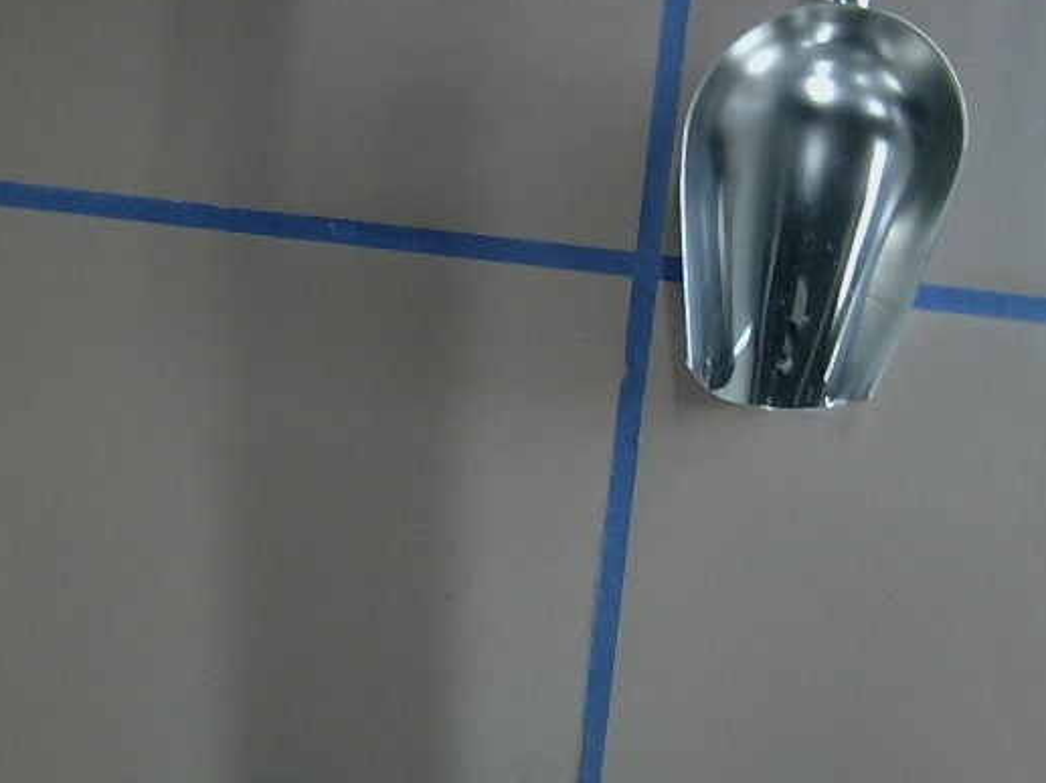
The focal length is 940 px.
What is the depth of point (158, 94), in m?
0.374
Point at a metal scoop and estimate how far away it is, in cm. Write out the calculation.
Position in the image: (826, 136)
Edge pixels: (708, 73), (961, 152)
Size in the image = sqrt((961 - 708)^2 + (152 - 73)^2) = 265 px
Actual size ≈ 9.0 cm
Depth = focal length * actual size / size in the image = 940 * 9.0 / 265 = 31.9 cm
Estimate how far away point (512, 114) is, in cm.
36.9
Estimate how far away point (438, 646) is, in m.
0.369
